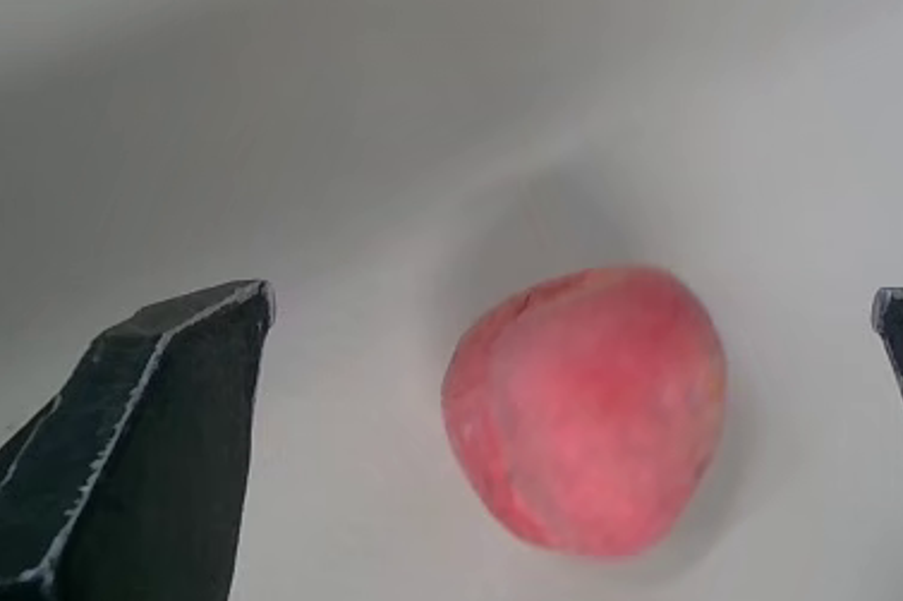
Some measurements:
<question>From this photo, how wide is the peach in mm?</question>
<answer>around 55mm</answer>
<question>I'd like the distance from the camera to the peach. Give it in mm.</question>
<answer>around 175mm</answer>
